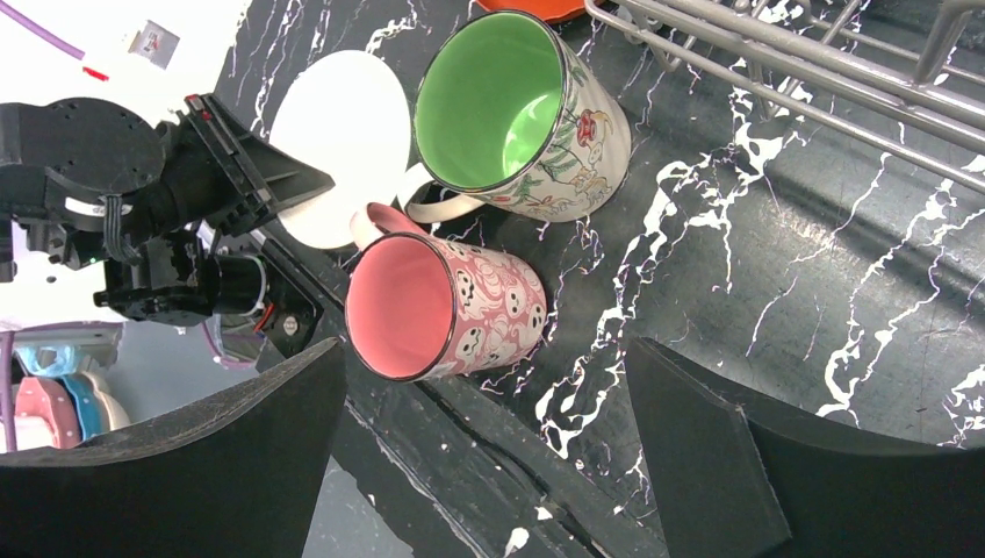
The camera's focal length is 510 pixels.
Work out how far the dish rack @ (x=907, y=98) is from the camera's viewpoint.
=> 14.6 centimeters.
Does a 19 centimeters opening suffice to grasp the pink mug @ (x=446, y=301) across its width? True or false?
=> True.
What is the true 3D distance from the dish rack @ (x=907, y=98) to the pink mug @ (x=446, y=301)?
=> 21.2 centimeters.
